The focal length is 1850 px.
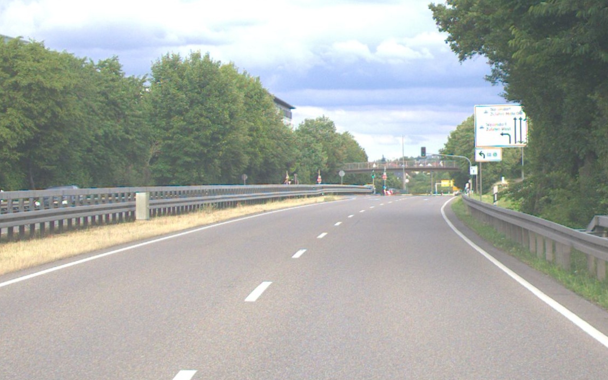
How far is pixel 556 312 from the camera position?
20122 millimetres

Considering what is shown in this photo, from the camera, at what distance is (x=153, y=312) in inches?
780

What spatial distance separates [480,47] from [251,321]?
34.3 metres

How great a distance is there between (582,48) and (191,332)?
18229 millimetres

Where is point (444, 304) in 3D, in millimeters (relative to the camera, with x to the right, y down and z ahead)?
(1616, 1312, 21250)

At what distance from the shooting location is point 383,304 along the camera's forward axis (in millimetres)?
21474

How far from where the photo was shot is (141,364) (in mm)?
14582

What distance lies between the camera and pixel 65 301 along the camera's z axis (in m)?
21.4

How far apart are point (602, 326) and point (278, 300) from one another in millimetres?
4719

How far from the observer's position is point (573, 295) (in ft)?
75.2

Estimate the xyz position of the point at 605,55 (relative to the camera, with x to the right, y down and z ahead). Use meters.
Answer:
(6.21, -2.76, 38.06)

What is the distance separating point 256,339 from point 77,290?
7466 mm

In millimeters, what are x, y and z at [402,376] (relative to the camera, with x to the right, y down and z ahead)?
(737, 1382, 13810)

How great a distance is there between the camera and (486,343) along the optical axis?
1639 cm

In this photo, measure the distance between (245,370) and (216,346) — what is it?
2.11 meters

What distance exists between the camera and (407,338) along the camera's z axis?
56.0 ft

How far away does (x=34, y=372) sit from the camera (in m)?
14.1
